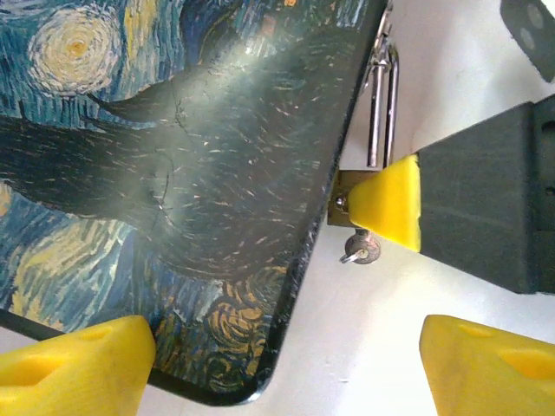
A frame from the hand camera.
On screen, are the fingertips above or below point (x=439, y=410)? Above.
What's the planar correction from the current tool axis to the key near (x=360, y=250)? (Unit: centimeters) 3.9 cm right; 2.1 cm down.
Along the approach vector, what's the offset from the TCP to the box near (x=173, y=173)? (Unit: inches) 0.9 in.
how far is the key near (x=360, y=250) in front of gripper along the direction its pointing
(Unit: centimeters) 7.5 cm.
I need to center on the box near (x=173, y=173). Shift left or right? Left.
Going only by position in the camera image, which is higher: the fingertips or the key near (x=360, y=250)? The key near (x=360, y=250).
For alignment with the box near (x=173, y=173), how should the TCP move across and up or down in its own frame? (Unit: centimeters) 3.2 cm left; 3.8 cm up.
